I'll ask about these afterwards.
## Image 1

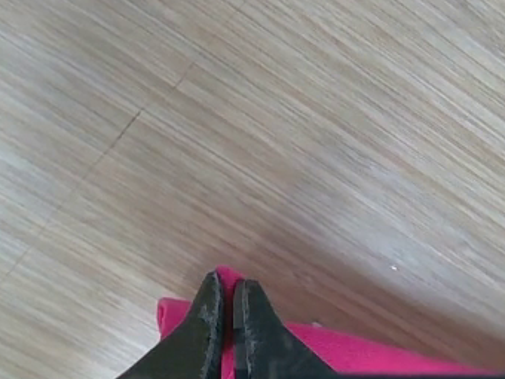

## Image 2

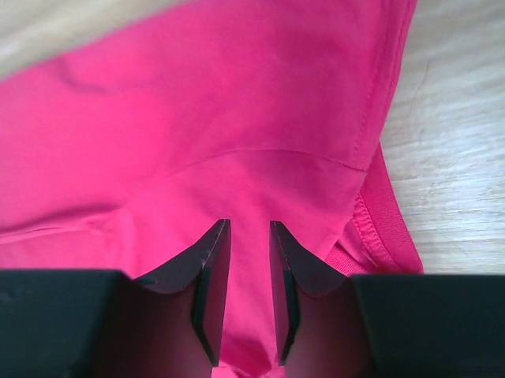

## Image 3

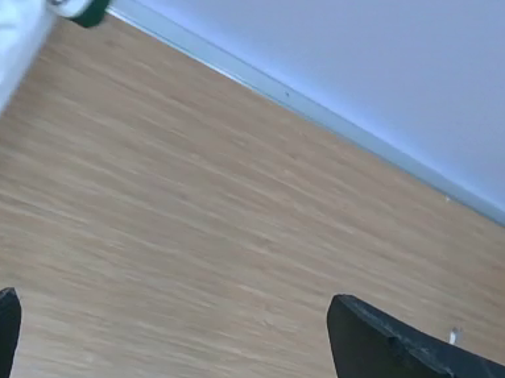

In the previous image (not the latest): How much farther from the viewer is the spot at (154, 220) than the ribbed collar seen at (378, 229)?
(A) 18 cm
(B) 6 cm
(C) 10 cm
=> (B)
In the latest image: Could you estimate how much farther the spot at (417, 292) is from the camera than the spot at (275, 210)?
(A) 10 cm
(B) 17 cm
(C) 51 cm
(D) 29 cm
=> (A)
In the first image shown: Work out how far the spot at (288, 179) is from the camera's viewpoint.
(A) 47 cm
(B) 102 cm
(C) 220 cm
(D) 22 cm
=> (D)
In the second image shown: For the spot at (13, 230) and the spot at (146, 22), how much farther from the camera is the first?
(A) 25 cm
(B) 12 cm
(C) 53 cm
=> (B)
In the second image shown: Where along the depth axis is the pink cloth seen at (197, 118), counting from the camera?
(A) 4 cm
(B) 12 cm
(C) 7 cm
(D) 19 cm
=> (D)
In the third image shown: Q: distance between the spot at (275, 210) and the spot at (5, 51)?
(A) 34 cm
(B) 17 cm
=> (A)
